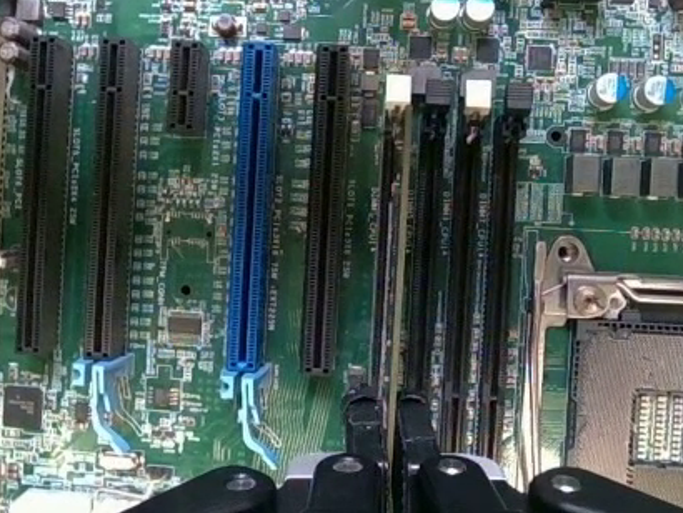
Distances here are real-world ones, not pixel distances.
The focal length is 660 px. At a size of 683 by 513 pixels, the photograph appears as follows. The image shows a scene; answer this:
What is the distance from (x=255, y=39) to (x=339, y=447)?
12.0cm

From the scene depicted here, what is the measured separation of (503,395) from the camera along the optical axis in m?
0.182

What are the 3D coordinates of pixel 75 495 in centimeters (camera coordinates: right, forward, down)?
(-7.8, 19.2, 7.0)

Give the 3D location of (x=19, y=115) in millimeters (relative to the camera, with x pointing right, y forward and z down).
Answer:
(-95, 190, -42)

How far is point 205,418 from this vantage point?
19.2cm

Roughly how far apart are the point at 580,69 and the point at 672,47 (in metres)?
0.026

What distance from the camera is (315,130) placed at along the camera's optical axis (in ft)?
0.590

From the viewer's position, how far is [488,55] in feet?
0.603

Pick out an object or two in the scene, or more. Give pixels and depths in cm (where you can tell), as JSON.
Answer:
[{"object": "motherboard", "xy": [184, 209], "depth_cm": 19.0}, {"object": "empty processor socket", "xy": [668, 398], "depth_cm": 18.4}, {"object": "ram", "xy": [397, 300]}]

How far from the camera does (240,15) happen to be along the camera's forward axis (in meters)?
0.187

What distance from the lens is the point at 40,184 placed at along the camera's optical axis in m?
0.183

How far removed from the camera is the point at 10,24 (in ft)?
0.588

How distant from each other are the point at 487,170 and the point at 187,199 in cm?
8.6

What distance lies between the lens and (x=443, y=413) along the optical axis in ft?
0.607

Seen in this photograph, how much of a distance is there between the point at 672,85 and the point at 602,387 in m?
0.084
